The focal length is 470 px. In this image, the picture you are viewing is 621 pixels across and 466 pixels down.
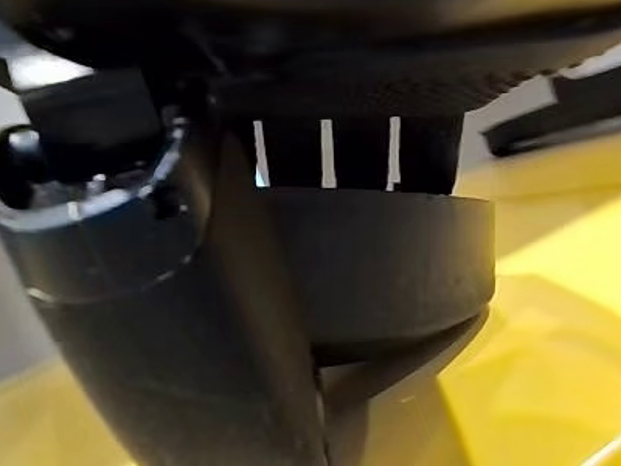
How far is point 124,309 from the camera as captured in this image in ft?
0.191

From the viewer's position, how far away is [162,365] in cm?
6.3

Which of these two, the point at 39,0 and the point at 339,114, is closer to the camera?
the point at 39,0

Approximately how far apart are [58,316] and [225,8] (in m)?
0.043

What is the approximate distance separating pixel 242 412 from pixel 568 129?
0.411m

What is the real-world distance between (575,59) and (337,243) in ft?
0.147

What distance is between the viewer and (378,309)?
90 mm

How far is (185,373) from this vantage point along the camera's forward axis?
0.064m

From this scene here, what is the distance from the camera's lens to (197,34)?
0.184 ft

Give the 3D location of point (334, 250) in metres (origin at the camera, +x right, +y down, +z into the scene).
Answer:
(0.004, 0.003, 0.083)

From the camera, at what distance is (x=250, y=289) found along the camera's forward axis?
0.065m

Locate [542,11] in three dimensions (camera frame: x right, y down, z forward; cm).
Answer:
(2.7, -2.6, 5.5)

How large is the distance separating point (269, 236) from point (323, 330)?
23 millimetres

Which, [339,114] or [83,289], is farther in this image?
[339,114]

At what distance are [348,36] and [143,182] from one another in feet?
0.099

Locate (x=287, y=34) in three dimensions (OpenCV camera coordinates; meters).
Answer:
(-0.003, -0.024, 0.056)

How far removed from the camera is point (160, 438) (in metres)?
0.068

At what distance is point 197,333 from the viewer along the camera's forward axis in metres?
0.062

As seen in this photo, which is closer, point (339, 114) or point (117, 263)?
point (117, 263)

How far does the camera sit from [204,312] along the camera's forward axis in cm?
6.1
